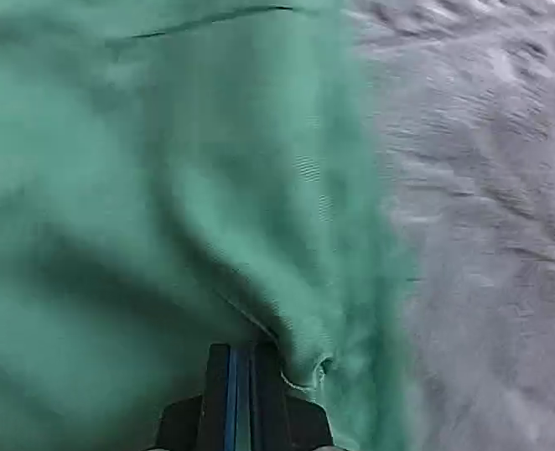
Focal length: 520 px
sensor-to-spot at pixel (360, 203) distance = 15.5 centimeters
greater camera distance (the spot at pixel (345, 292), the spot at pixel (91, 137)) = the spot at pixel (91, 137)
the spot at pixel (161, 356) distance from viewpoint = 15.0 centimeters
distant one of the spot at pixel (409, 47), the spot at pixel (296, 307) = the spot at pixel (409, 47)
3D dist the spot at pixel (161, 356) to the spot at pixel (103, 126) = 8.1 centimeters
